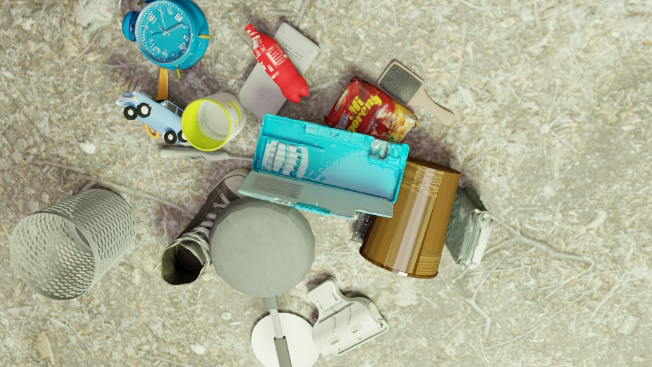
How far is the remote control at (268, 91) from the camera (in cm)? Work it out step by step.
Opposite edges: (301, 34), (251, 113)
True span across the view ≈ 15.4 cm
Apparent span = sqrt((301 - 251)^2 + (113 - 34)^2) = 93 px
Focal length ≈ 580 px
Distance from the camera = focal length * true span / apparent span = 580 * 15.4 / 93 = 96.0 cm
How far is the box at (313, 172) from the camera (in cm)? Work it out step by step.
Opposite edges: (253, 154), (399, 187)
True span across the view ≈ 22.5 cm
Apparent span = sqrt((399 - 253)^2 + (187 - 154)^2) = 150 px
Distance from the camera = focal length * true span / apparent span = 580 * 22.5 / 150 = 87.0 cm
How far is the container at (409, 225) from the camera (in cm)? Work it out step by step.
Opposite edges: (425, 160), (394, 272)
True span across the view ≈ 18.7 cm
Apparent span = sqrt((425 - 394)^2 + (272 - 160)^2) = 116 px
Distance from the camera = focal length * true span / apparent span = 580 * 18.7 / 116 = 93.5 cm
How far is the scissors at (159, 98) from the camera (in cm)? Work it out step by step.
Opposite edges: (165, 68), (150, 137)
True span across the view ≈ 12.2 cm
Apparent span = sqrt((165 - 150)^2 + (137 - 68)^2) = 71 px
Distance from the camera = focal length * true span / apparent span = 580 * 12.2 / 71 = 99.7 cm
